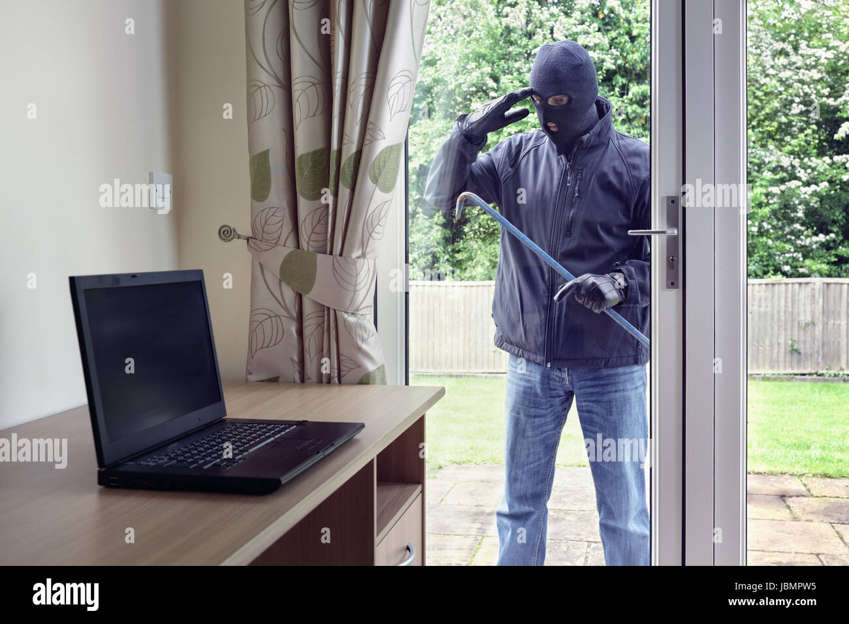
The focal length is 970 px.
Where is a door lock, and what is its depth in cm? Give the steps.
Pixel: (670, 240)
Edge pixels: (667, 195), (671, 290)
Apparent size = √((671 − 667)² + (290 − 195)²) = 95 px
Physical size ≈ 21.2 cm
Distance = focal length × physical size / apparent size = 970 × 21.2 / 95 = 216.5 cm
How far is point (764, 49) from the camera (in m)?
2.155
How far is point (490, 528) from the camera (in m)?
2.303
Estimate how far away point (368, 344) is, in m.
2.204
